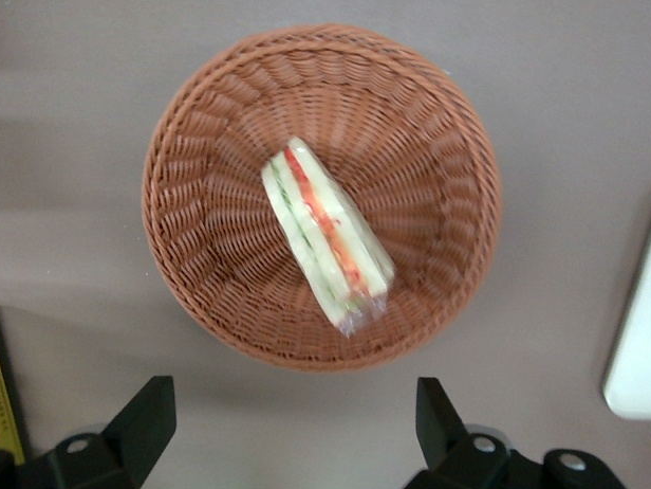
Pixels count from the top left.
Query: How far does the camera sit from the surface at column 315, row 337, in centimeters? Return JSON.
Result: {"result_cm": 40.2}
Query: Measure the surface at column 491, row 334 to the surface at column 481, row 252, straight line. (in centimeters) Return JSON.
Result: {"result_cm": 13.6}
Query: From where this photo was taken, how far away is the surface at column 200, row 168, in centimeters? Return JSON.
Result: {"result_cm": 36.4}
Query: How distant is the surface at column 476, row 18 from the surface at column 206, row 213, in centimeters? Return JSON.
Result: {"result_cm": 28.2}
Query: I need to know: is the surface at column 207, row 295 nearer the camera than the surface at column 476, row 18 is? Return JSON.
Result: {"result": false}
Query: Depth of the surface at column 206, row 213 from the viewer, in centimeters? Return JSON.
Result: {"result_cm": 38.4}
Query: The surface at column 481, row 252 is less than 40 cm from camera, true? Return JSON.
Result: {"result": true}
